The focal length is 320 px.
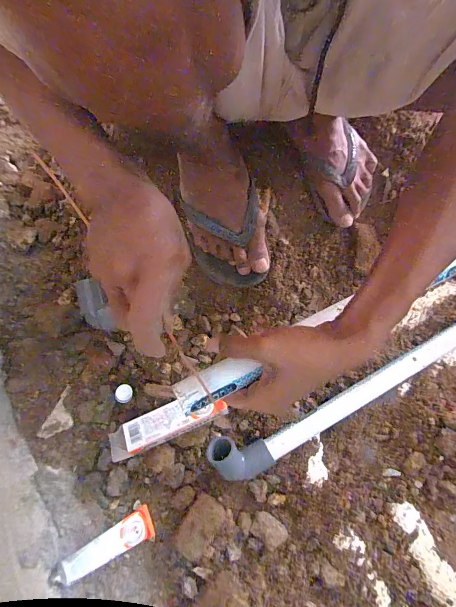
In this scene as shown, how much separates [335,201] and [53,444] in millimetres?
536

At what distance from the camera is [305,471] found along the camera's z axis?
0.490 m

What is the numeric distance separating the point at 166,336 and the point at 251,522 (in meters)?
0.294

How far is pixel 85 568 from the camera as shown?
0.382 metres

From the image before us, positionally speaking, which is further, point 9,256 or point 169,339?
point 9,256

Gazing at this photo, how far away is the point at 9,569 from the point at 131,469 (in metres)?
0.169

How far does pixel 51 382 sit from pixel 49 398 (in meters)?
0.023

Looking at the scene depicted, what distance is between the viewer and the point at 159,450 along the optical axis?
469 mm

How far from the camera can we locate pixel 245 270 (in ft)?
1.507

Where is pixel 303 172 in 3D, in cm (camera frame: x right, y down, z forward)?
(11.0, -19.0, 47.1)

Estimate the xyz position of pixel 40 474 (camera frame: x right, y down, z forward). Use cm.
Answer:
(-24.7, 22.6, 42.9)

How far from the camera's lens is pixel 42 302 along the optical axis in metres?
0.519

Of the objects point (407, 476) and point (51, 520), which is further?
point (407, 476)

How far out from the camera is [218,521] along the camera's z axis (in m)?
0.441

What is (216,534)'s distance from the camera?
438 mm

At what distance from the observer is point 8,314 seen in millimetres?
503

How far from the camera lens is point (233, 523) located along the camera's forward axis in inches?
18.03

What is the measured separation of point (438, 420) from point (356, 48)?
49.8 centimetres

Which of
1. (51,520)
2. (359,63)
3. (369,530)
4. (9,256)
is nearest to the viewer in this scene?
(359,63)

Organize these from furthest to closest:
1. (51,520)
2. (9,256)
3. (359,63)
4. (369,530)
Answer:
(9,256)
(369,530)
(51,520)
(359,63)

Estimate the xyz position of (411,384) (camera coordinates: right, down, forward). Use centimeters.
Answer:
(29.2, 13.0, 51.6)

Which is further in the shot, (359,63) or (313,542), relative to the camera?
(313,542)

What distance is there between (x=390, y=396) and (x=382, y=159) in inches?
14.80
